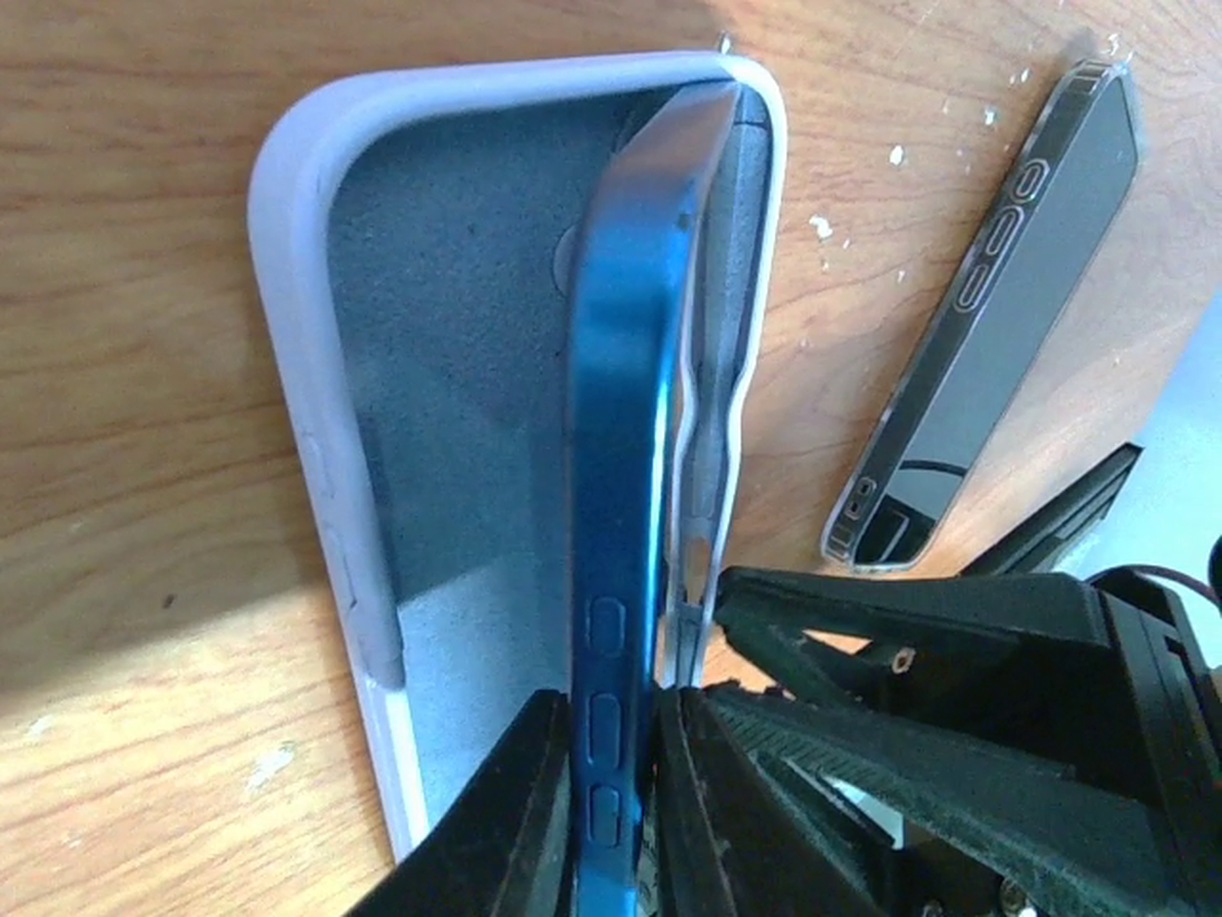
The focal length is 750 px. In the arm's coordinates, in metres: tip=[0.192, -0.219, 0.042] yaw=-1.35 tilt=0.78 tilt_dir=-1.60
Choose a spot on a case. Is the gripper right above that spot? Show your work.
Case: at (417, 195)
Going straight down, the gripper lands at: (471, 603)
Error right in the picture: about 0.001 m
Error up in the picture: about 0.061 m
Picture right, in the arm's axes = (cos(yaw), sin(yaw)) = (cos(-1.35), sin(-1.35)) = (0.219, -0.976)
Picture up, in the arm's axes = (-sin(yaw), cos(yaw)) = (0.976, 0.219)
Move = error right * picture right + error up * picture up = 0.001 * (0.219, -0.976) + 0.061 * (0.976, 0.219) = (0.060, 0.012) m
New position = tip + move = (0.192, -0.219) + (0.060, 0.012) = (0.252, -0.207) m
Length of the move = sqrt(0.060^2 + 0.012^2) = 0.061 m
Lined up (within 0.02 m)? 0.061 >= 0.02, so no
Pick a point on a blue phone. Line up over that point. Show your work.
Blue phone: at (634, 266)
Going straight down, the gripper lands at: (471, 603)
Error right in the picture: about 0.000 m
Error up in the picture: about 0.063 m
Picture right, in the arm's axes = (cos(yaw), sin(yaw)) = (cos(-1.35), sin(-1.35)) = (0.219, -0.976)
Picture up, in the arm's axes = (-sin(yaw), cos(yaw)) = (0.976, 0.219)
Move = error right * picture right + error up * picture up = 0.000 * (0.219, -0.976) + 0.063 * (0.976, 0.219) = (0.061, 0.014) m
New position = tip + move = (0.192, -0.219) + (0.061, 0.014) = (0.253, -0.205) m
Length of the move = sqrt(0.061^2 + 0.014^2) = 0.063 m
Lined up to begin with (within 0.02 m)? 0.063 >= 0.02, so no
